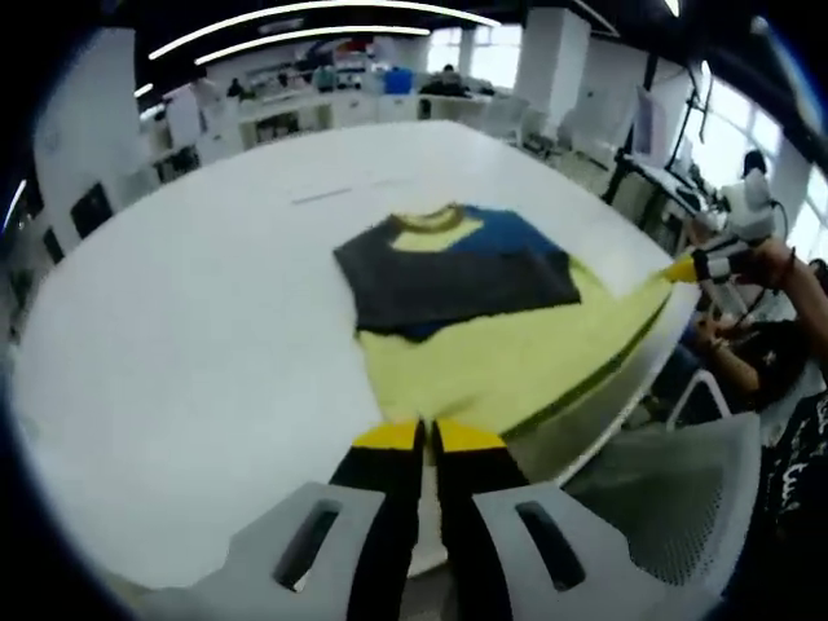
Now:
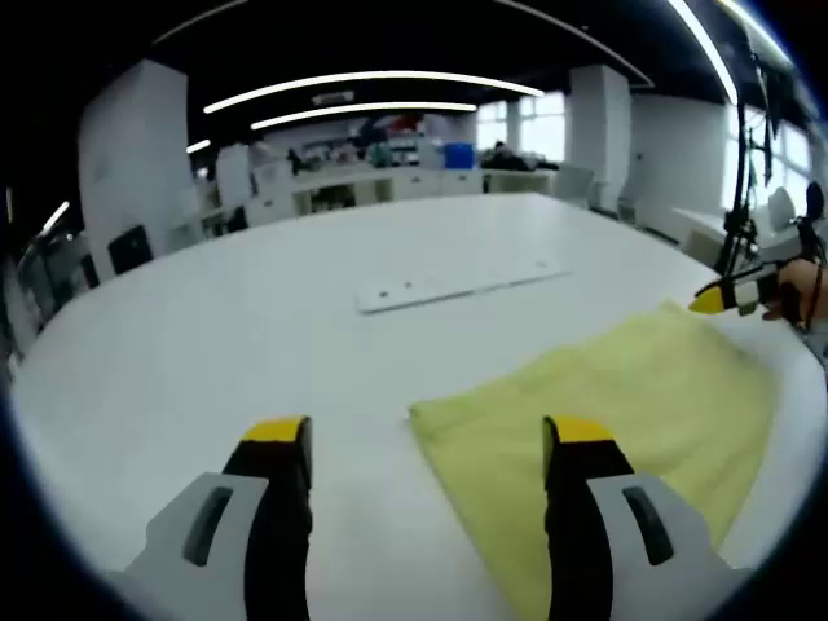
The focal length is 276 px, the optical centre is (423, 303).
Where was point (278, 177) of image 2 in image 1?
[226, 113]
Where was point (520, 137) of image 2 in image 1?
[471, 63]
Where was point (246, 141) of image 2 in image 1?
[191, 78]
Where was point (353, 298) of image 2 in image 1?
[289, 198]
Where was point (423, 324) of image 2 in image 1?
[323, 206]
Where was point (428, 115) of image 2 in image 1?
[379, 38]
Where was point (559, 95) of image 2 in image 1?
[517, 27]
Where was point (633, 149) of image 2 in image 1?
[583, 87]
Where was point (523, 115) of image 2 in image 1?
[477, 42]
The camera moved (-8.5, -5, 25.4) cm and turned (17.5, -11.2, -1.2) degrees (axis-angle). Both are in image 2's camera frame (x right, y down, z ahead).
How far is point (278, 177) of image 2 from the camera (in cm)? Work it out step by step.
Same point in image 1: (226, 113)
Lens distortion: too large to triangulate
Depth by eye ≈ 172.3 cm
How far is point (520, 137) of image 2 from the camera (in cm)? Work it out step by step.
Same point in image 1: (471, 63)
Lens distortion: too large to triangulate
Depth by eye ≈ 483.5 cm
